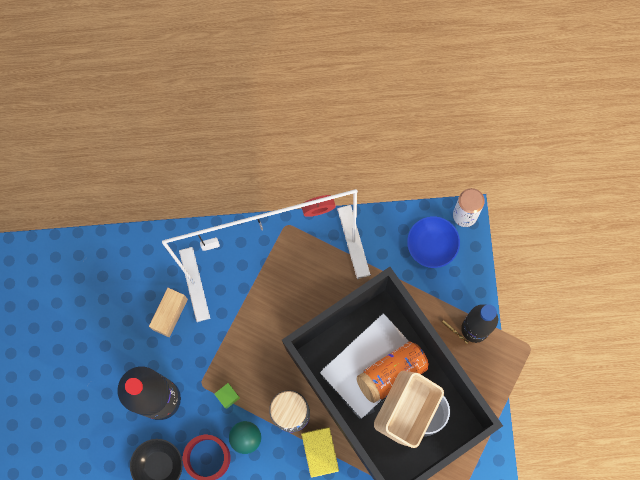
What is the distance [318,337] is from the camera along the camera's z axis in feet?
7.93

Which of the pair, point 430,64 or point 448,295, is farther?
point 430,64

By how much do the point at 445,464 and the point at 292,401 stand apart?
1.061 feet

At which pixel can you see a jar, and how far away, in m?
[289, 411], 2.263 m

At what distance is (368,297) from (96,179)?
1.17 metres

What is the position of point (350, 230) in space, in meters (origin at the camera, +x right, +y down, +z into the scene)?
(0.065, -0.020, 2.456)

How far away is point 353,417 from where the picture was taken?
2.38 metres

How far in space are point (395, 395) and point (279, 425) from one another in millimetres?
240

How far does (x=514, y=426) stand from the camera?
10.085 ft

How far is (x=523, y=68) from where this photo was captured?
3288 millimetres

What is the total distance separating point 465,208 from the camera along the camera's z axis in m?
2.34

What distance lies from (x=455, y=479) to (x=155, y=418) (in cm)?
62.7

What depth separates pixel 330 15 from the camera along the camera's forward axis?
333.5 centimetres

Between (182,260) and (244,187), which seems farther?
(244,187)

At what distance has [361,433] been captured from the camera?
237.3 centimetres

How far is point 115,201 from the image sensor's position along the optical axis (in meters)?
3.23

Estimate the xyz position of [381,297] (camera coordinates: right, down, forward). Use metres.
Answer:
(0.131, 0.122, 2.432)

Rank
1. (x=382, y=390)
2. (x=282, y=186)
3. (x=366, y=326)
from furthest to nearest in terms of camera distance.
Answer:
(x=282, y=186), (x=366, y=326), (x=382, y=390)
